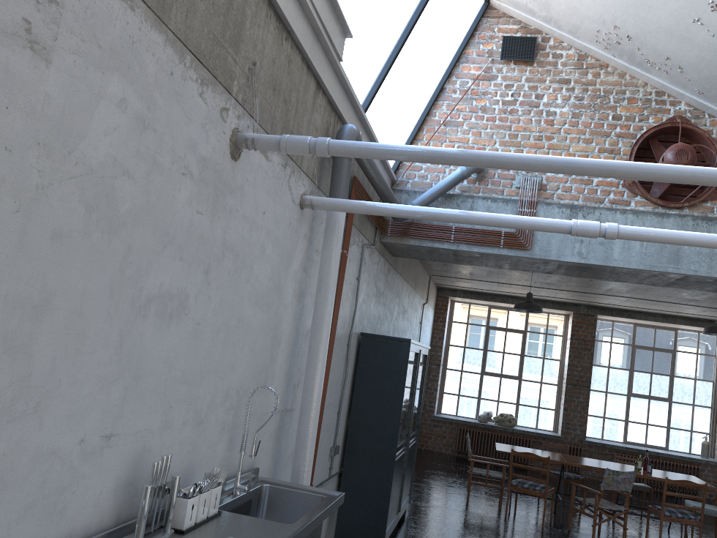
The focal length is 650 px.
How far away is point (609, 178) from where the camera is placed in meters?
7.52

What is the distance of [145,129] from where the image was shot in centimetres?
263

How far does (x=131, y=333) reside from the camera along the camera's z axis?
8.87ft

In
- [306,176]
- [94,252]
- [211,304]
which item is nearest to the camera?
[94,252]

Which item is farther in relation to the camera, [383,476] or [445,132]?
[445,132]

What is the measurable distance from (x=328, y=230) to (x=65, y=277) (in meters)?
2.76

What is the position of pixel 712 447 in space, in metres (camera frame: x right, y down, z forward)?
(8.11, 4.09, 14.87)

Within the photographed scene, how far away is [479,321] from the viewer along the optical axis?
16430mm

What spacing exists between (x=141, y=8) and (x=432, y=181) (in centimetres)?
569

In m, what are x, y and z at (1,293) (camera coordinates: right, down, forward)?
(-1.08, 0.07, 1.97)

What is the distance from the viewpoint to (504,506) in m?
10.3

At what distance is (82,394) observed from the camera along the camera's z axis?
95.5 inches

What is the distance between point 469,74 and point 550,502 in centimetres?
741

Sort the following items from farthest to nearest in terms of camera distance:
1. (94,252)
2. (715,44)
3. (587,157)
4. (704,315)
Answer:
(704,315) → (587,157) → (715,44) → (94,252)

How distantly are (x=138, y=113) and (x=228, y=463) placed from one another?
2.25m

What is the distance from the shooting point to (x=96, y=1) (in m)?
2.24

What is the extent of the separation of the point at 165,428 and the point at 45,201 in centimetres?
139

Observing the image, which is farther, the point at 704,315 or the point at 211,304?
the point at 704,315

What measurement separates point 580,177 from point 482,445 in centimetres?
904

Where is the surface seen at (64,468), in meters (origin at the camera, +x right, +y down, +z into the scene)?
(-1.07, 0.73, 2.37)

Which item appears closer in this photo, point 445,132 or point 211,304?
point 211,304

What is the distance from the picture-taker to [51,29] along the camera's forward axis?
2.05 m

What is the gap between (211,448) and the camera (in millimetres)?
3650
